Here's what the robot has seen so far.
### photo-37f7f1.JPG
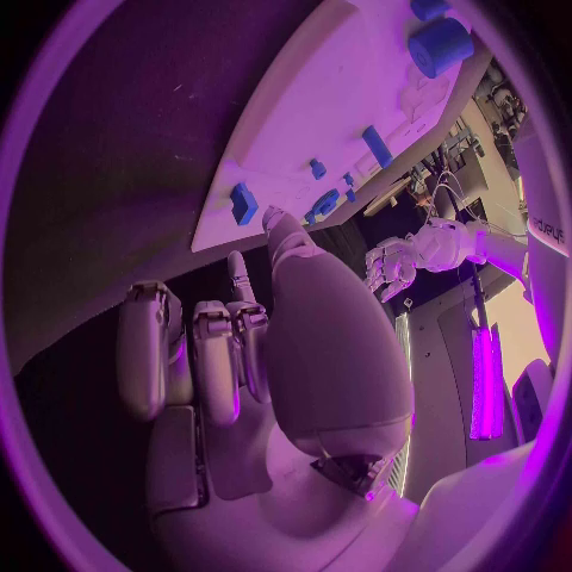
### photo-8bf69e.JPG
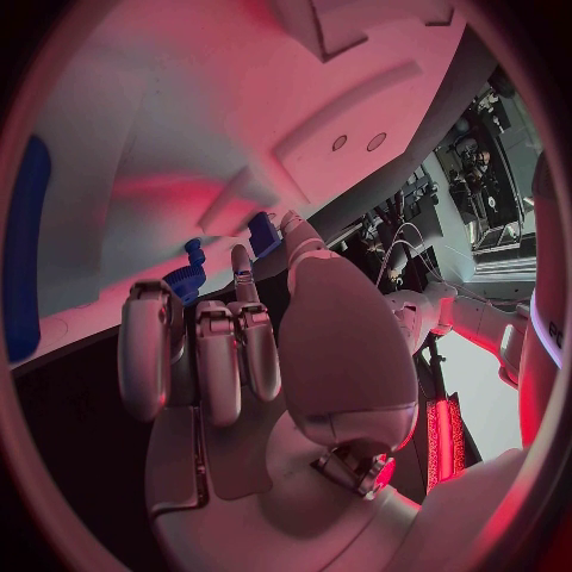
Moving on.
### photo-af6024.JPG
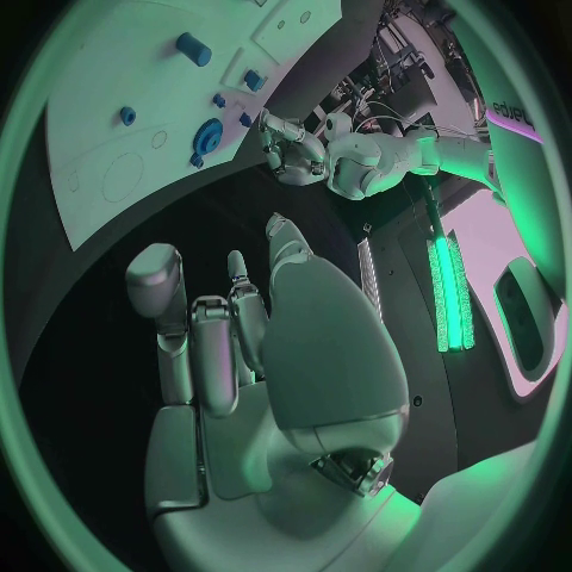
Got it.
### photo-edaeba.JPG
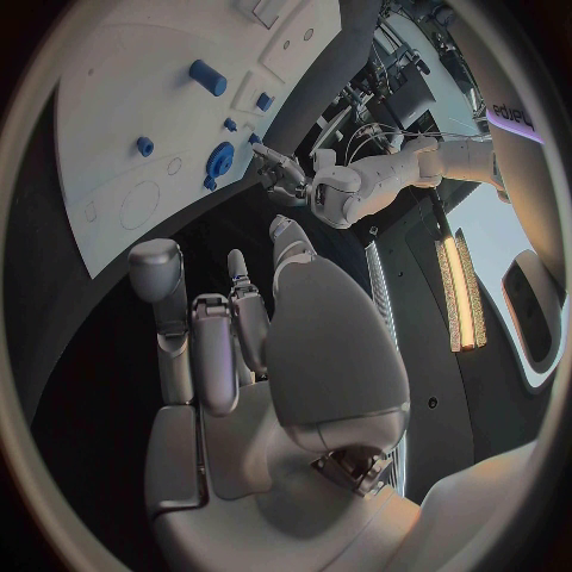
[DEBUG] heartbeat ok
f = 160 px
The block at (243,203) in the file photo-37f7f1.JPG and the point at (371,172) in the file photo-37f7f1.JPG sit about 29 cm from each other.
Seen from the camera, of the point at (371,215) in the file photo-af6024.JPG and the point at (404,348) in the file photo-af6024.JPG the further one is the point at (371,215) in the file photo-af6024.JPG.
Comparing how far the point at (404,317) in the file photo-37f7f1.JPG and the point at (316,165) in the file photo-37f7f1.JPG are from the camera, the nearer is the point at (316,165) in the file photo-37f7f1.JPG.
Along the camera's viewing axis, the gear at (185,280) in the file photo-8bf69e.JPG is 14 cm out.
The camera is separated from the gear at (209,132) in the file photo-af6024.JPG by 21 cm.
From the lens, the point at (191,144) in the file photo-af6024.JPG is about 21 cm away.
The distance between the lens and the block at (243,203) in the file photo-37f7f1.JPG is 12 cm.
